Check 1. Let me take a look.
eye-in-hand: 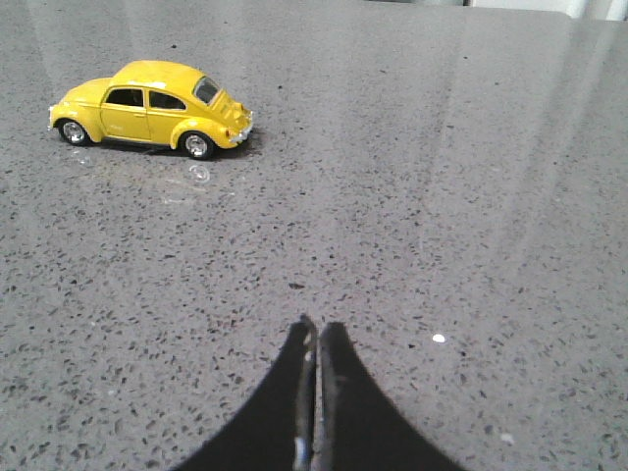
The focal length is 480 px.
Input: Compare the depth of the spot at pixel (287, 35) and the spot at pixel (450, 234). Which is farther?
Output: The spot at pixel (287, 35)
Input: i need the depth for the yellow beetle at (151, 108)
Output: About 0.253 metres
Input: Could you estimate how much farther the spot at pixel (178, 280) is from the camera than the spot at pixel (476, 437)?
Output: About 0.046 metres
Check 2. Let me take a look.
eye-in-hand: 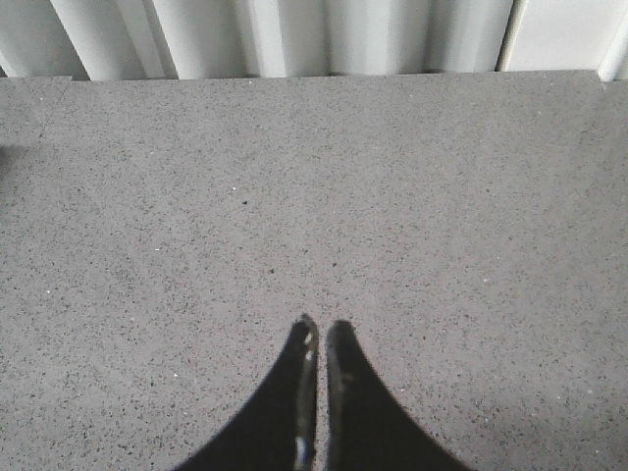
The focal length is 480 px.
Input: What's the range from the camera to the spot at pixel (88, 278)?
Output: About 0.461 metres
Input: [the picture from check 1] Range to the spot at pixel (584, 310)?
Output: About 0.188 metres
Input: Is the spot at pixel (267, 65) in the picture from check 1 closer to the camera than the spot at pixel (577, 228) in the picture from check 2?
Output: Yes
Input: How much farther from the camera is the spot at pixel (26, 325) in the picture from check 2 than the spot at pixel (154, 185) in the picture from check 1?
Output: 0.191 metres
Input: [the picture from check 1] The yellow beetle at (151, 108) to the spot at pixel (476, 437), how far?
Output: About 0.213 metres
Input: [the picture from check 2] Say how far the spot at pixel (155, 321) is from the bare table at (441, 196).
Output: About 0.302 metres
